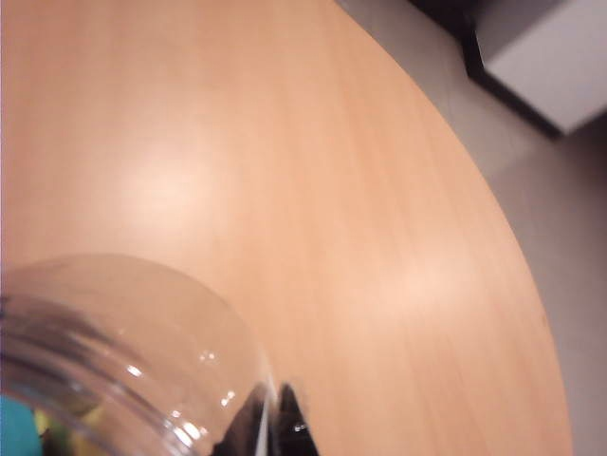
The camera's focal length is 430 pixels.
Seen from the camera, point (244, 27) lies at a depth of 47.0 cm.
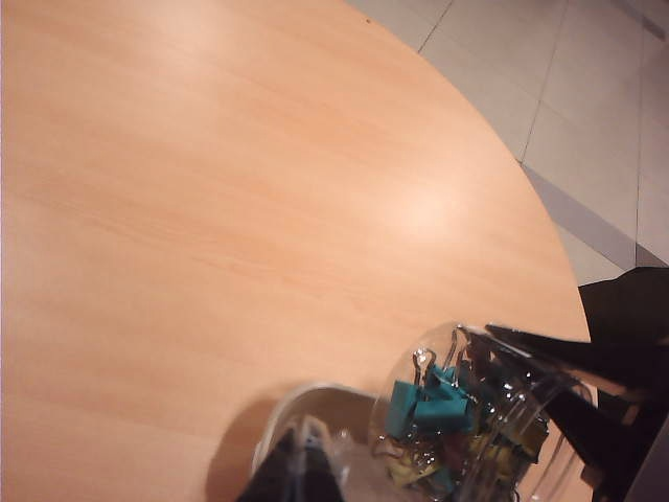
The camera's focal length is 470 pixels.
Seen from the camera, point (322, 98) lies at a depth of 53.7 cm.
